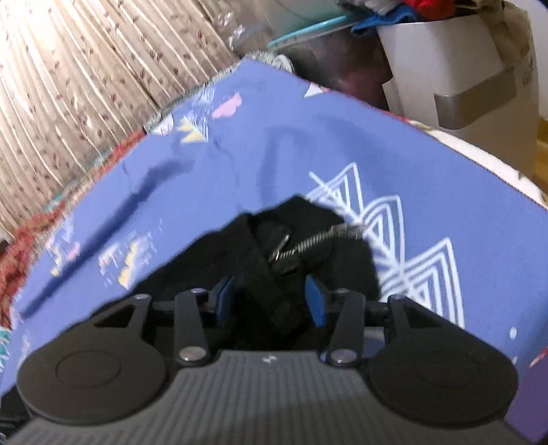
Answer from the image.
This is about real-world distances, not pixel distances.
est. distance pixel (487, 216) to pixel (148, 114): 58.5 inches
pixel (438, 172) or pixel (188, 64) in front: pixel (438, 172)
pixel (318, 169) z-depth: 10.3 inches
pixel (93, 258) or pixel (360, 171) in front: pixel (360, 171)
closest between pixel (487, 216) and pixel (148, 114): pixel (487, 216)
